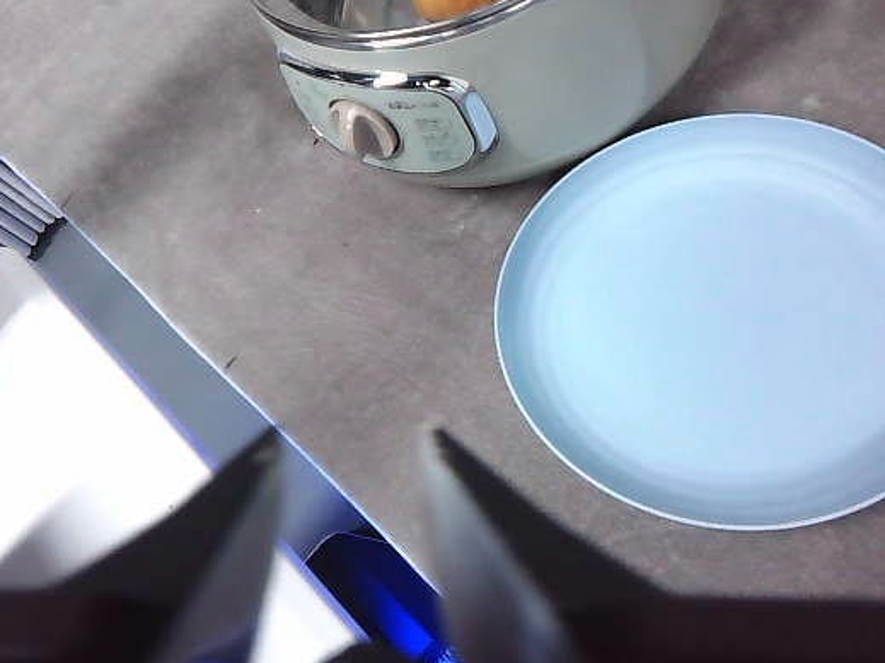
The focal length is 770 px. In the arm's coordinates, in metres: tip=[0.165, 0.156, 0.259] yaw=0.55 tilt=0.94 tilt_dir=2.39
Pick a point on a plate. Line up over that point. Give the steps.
Plate: pixel (691, 290)
Where the gripper would land: (544, 624)
Offset right in the image: about 0.088 m
Offset up in the image: about 0.144 m
Image right, in the arm's axes = (cos(yaw), sin(yaw)) = (cos(0.55), sin(0.55)) = (0.853, 0.523)
Image up, in the arm's axes = (-sin(yaw), cos(yaw)) = (-0.523, 0.853)
Move = offset right * image right + offset up * image up = 0.088 * (0.853, 0.523) + 0.144 * (-0.523, 0.853) = (0.000, 0.169) m
Target = tip + move = (0.165, 0.156) + (0.000, 0.169) = (0.165, 0.325) m
Distance to move = sqrt(0.000^2 + 0.169^2) = 0.169 m
Lined up before moving (within 0.02 m)? 0.169 >= 0.02, so no
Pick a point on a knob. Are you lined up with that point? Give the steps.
Knob: pixel (365, 132)
Where the gripper would land: (544, 624)
Offset right in the image: about -0.049 m
Offset up in the image: about 0.218 m
Image right, in the arm's axes = (cos(yaw), sin(yaw)) = (cos(0.55), sin(0.55)) = (0.853, 0.523)
Image up, in the arm's axes = (-sin(yaw), cos(yaw)) = (-0.523, 0.853)
Move = offset right * image right + offset up * image up = -0.049 * (0.853, 0.523) + 0.218 * (-0.523, 0.853) = (-0.156, 0.160) m
Target = tip + move = (0.165, 0.156) + (-0.156, 0.160) = (0.009, 0.316) m
Distance to move = sqrt((-0.156)^2 + 0.160^2) = 0.223 m
Lined up (within 0.02 m)? 0.223 >= 0.02, so no
